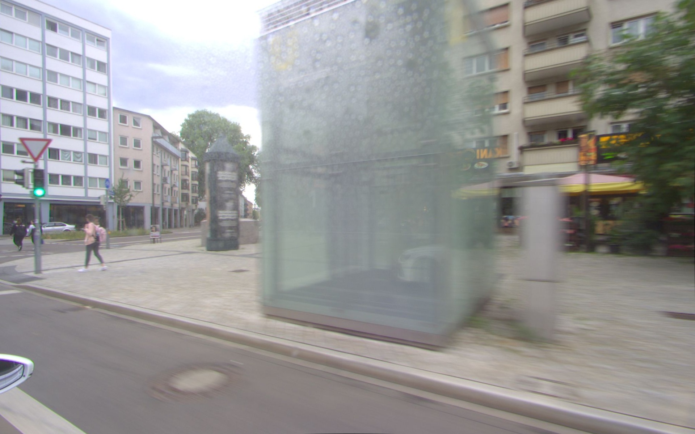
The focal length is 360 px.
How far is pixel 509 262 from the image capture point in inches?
447

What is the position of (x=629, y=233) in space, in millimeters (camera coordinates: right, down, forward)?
(9773, 345, 12332)

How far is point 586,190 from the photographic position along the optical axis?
1481 cm

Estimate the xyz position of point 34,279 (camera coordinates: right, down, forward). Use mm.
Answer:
(-8269, 1425, 9371)

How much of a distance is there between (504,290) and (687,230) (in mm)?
8675

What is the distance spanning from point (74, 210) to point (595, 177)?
60959 mm

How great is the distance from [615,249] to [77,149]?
52.4m

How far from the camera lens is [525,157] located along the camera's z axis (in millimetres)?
21487

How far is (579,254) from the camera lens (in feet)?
41.9

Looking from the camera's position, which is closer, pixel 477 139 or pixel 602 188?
pixel 477 139

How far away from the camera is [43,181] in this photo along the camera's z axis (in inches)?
1575

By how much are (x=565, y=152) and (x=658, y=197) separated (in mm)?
9685

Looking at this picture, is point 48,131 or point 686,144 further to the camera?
point 48,131

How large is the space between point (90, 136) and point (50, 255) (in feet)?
115

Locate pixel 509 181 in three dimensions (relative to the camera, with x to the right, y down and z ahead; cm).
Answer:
(1008, -256, 2216)

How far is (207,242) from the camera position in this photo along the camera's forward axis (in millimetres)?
16631

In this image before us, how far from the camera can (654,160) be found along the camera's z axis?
382 inches

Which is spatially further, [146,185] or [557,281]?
[146,185]

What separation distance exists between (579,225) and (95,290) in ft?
50.1

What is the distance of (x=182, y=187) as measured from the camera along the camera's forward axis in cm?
6857

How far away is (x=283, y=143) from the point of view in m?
5.08

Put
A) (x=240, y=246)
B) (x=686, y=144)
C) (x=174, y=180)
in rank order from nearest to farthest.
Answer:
(x=686, y=144), (x=240, y=246), (x=174, y=180)

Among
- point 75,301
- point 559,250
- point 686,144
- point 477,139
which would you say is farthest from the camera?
point 686,144
